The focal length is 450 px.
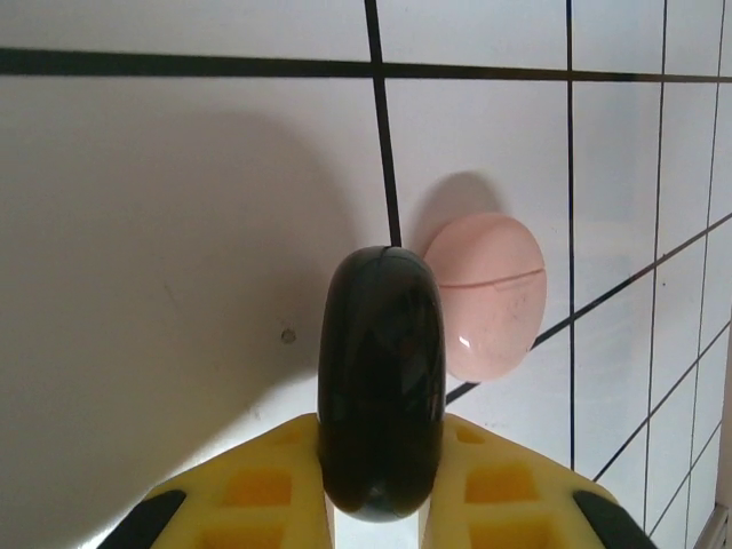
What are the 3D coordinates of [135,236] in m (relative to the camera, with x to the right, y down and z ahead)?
(-0.042, -0.008, 0.083)

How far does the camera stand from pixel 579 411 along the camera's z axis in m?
0.215

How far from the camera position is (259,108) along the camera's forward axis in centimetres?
9.5

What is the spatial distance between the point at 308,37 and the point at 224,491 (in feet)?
0.301

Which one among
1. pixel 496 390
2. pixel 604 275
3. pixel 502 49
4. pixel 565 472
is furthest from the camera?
pixel 604 275

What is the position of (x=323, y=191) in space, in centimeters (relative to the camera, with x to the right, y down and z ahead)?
(-1.0, -2.0, 10.8)

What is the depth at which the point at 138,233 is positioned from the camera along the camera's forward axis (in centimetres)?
8.3

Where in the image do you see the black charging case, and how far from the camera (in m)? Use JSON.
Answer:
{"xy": [382, 378], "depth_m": 0.065}

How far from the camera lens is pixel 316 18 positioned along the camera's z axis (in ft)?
0.331

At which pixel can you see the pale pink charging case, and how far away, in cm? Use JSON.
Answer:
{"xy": [485, 295], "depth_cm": 12.0}

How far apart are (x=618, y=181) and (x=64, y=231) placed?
0.730 ft

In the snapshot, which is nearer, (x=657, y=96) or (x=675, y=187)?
(x=657, y=96)

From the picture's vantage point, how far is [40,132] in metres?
0.072

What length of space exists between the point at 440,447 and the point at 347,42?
0.300ft

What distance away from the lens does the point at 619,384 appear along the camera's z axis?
245 millimetres

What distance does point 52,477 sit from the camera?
79mm

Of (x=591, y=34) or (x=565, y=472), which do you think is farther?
(x=591, y=34)

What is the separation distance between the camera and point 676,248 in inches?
11.04

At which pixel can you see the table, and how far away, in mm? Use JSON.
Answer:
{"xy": [149, 206], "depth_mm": 84}
